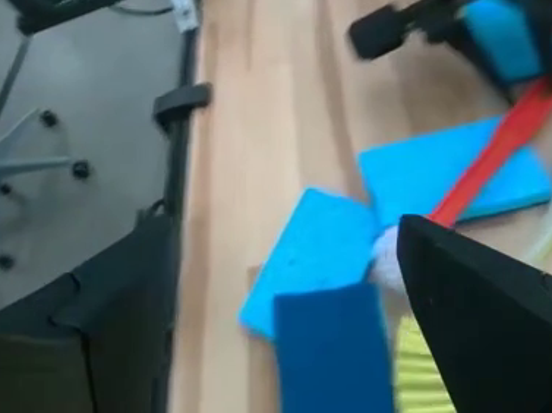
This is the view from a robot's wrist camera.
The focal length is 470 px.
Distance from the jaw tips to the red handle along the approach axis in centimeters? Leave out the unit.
19.3
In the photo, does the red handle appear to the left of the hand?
no
